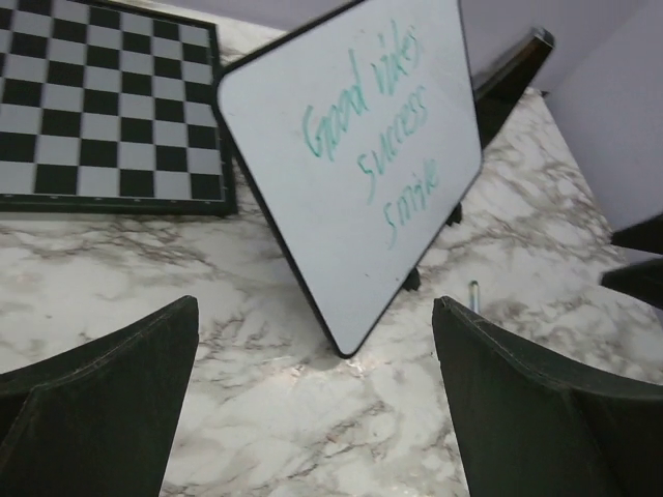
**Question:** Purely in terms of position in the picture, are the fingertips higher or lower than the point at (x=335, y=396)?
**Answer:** higher

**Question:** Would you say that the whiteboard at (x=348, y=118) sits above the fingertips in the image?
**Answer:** yes

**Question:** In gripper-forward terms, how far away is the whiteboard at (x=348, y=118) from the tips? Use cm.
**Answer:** 26.0 cm

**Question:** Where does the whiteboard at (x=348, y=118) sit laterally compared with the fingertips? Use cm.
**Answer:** right by 2.0 cm

